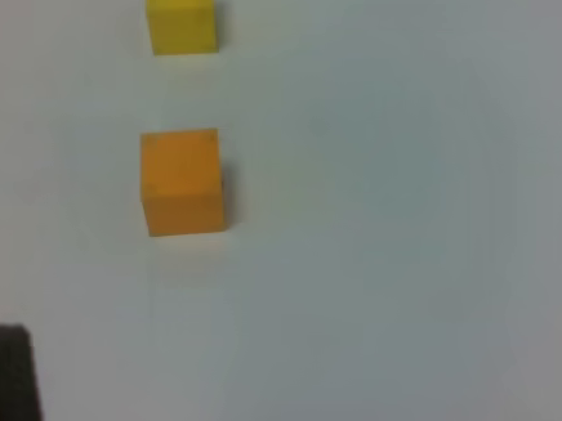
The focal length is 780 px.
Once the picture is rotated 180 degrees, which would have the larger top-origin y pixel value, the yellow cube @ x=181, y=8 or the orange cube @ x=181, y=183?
the yellow cube

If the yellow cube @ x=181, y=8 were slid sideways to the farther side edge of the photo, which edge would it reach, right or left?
right

